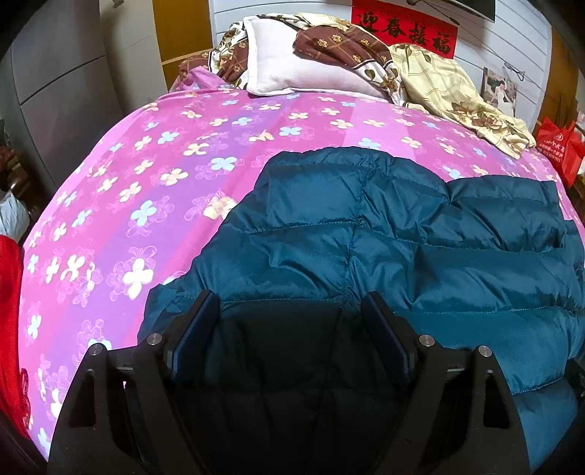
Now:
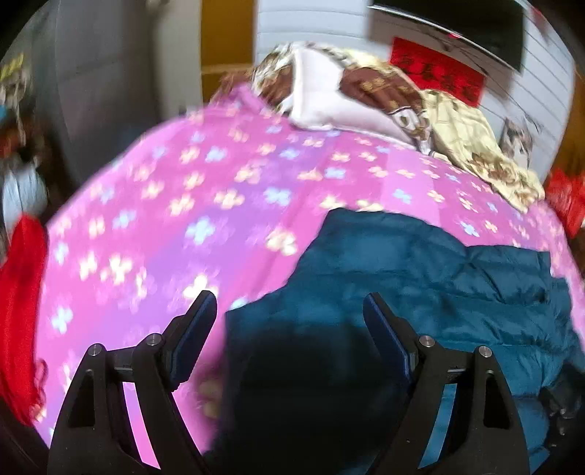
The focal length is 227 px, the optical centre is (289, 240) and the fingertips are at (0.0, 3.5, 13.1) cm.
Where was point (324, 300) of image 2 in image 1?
[246, 267]
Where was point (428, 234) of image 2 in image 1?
[391, 168]
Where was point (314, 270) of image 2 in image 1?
[240, 230]
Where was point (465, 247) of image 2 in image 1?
[445, 183]
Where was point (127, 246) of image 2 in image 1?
[82, 242]
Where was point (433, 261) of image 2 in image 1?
[400, 201]
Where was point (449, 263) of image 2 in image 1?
[422, 202]
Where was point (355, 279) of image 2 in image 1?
[290, 235]
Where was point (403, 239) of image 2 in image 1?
[357, 177]
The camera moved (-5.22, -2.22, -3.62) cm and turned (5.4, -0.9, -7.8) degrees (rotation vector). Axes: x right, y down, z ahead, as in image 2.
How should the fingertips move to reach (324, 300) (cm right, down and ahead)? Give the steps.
Same point in image 1: (246, 267)
Lens distortion: small
Without the rotation = (246, 267) rotated by (-5.4, 0.9, 7.8) degrees = (244, 283)
Parallax in x = 244 - 324 = -80 px
Pixels from centre = 244 - 289 = -45 px
Depth = (focal length * move right - pixels from centre * move ahead) / parallax = (227 * (-5.22) - (-45) * (-3.62)) / (-80) = (-1184.94 - 162.9) / (-80) = -1347.84 / (-80) = 16.8 cm
Right of the camera ~ 2.7 cm
Down from the camera ~ 4.6 cm
Offset = (right, down, depth) - fingertips = (2.7, 4.6, 16.8) - (0.0, 3.5, 13.1) = (2.7, 1.1, 3.7) cm
Would closing now pinch that exact spot? no
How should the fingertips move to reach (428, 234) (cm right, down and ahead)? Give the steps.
Same point in image 1: (391, 168)
Lens distortion: too large to triangulate
Depth ~ 19.2 cm
Right of the camera ~ 13.6 cm
Down from the camera ~ -0.6 cm
Offset = (right, down, depth) - fingertips = (13.6, -0.6, 19.2) - (0.0, 3.5, 13.1) = (13.6, -4.1, 6.1) cm
Would closing now pinch that exact spot? no
